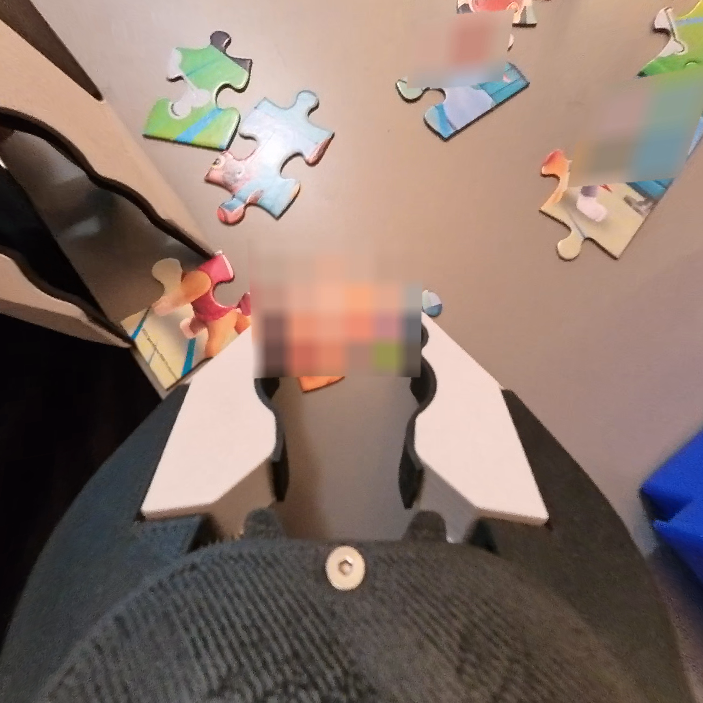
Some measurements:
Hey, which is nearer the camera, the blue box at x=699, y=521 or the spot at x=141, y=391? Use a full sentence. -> The nearer to the camera, of the blue box at x=699, y=521 and the spot at x=141, y=391, is the blue box at x=699, y=521.
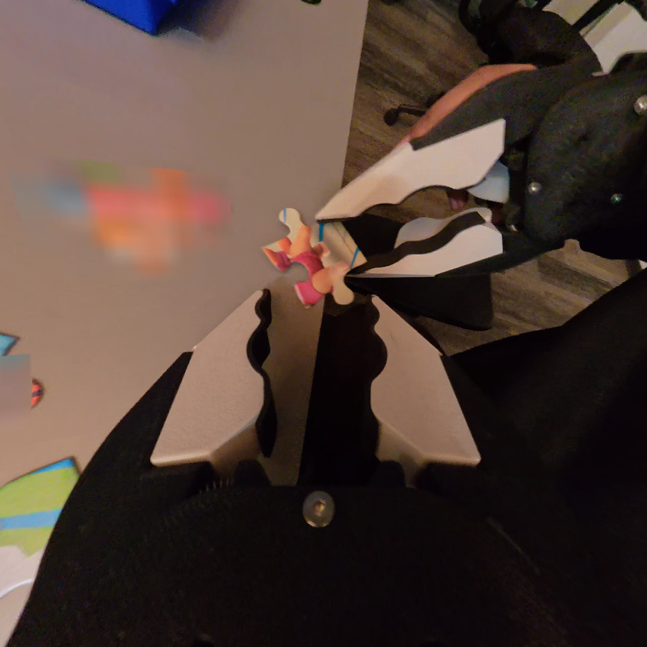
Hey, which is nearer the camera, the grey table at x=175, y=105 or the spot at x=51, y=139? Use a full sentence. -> The nearer to the camera, of the grey table at x=175, y=105 and the spot at x=51, y=139, is the spot at x=51, y=139.
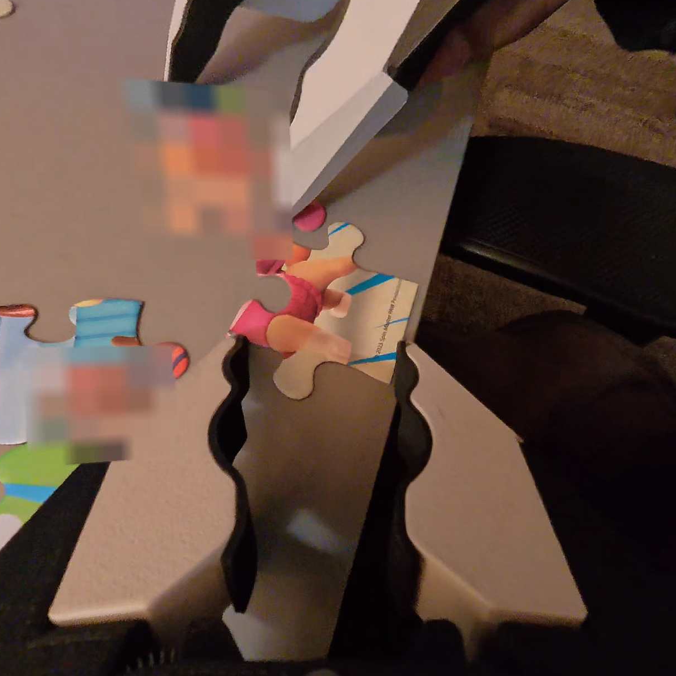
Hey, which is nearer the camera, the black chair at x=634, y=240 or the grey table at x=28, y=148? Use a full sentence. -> The nearer to the camera, of the black chair at x=634, y=240 and the grey table at x=28, y=148, is the grey table.
